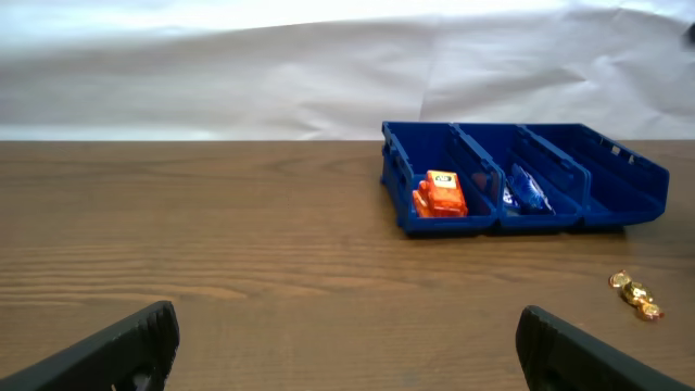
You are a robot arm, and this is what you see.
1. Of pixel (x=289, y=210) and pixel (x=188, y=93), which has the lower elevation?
Pixel (x=289, y=210).
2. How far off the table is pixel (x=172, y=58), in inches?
5.3 inches.
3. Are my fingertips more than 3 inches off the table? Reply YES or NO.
YES.
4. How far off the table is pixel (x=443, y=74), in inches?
4.7 inches.
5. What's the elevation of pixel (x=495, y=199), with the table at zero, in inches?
2.1 inches.
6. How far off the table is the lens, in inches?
9.9 inches.
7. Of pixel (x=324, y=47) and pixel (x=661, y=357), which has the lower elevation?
Pixel (x=661, y=357).
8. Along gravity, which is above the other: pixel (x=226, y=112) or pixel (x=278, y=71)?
Pixel (x=278, y=71).
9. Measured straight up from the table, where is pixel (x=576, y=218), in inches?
1.3 inches.
